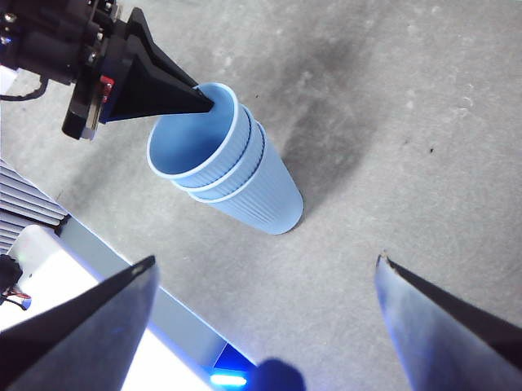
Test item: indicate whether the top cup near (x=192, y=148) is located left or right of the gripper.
left

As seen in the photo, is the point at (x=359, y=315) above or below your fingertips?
below

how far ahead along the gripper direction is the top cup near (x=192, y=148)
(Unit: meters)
0.174 meters

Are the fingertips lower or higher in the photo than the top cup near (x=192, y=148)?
lower

